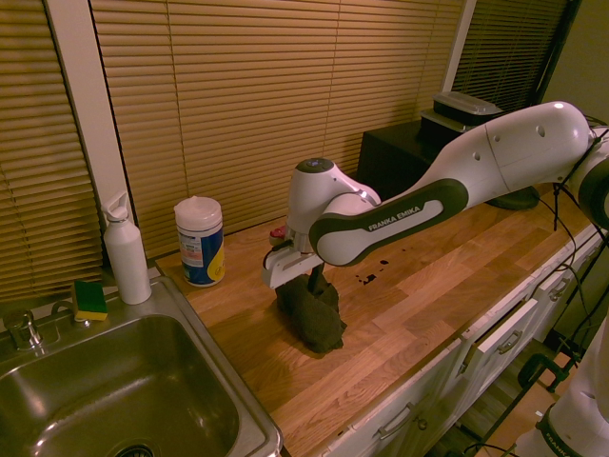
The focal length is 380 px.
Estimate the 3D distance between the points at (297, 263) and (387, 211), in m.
0.275
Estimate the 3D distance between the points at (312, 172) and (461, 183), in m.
0.247
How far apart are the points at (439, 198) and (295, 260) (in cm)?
33.6
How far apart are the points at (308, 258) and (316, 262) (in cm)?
3.4
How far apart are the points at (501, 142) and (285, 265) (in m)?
0.438
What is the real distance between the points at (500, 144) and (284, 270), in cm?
44.4
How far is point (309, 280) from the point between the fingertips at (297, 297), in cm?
5.0
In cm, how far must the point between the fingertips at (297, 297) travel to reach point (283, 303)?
5.4
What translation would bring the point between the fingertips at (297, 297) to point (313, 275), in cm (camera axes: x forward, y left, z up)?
-0.9, -3.8, 5.3
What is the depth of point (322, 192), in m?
0.681
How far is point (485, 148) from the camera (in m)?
0.532
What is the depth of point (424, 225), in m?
0.565
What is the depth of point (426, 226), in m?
0.567
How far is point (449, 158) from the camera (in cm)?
55.6
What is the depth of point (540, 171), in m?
0.511
